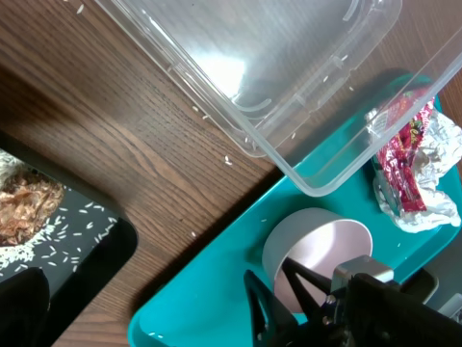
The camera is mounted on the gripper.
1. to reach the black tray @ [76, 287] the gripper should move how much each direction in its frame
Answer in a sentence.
The fingertips need to go 107 mm left, 138 mm down and 132 mm forward.
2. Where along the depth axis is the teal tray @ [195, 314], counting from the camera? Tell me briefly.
About 355 mm.
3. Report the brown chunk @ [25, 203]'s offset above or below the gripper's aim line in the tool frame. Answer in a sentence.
The gripper's vertical error to the brown chunk @ [25, 203], expressed in its own frame, is 42 mm down.
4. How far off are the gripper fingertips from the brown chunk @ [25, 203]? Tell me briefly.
172 mm away.
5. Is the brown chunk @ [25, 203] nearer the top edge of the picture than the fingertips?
Yes.
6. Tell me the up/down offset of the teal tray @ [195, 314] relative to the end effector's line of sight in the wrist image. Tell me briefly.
Approximately 227 mm down.
